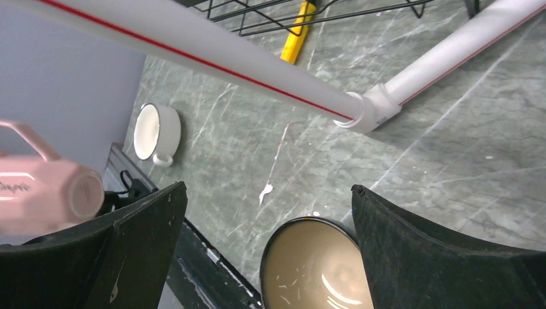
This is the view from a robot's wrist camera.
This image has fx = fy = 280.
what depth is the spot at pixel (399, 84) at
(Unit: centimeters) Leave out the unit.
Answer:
24.5
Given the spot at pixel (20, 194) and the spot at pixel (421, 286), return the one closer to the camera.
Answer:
spot at pixel (421, 286)
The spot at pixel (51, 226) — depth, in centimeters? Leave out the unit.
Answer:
26.4
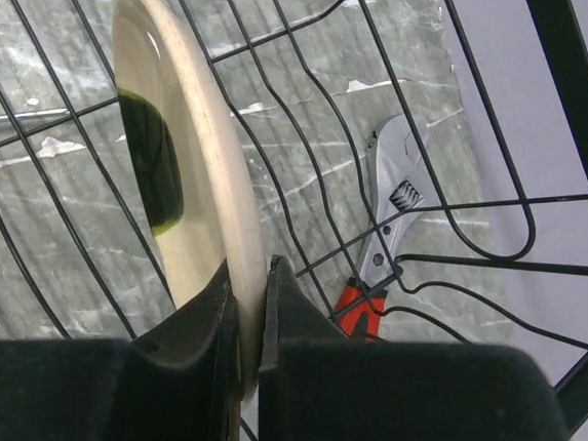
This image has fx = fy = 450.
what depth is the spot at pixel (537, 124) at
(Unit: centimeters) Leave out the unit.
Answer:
30.9
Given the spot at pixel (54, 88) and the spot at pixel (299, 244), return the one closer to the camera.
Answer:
spot at pixel (54, 88)
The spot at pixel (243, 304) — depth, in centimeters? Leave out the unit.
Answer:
10.3
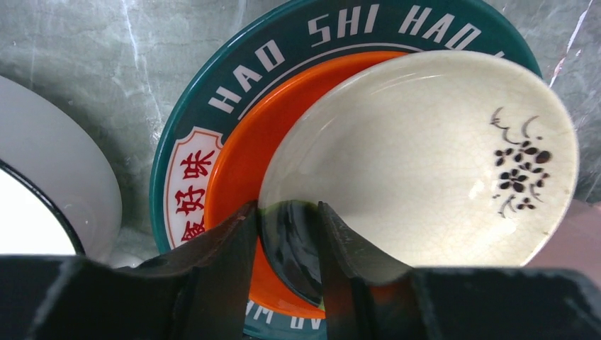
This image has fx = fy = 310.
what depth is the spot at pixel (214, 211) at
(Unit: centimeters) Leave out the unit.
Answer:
14.1
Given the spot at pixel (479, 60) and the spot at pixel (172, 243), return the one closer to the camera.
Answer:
spot at pixel (479, 60)
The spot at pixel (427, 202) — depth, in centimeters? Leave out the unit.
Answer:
15.7
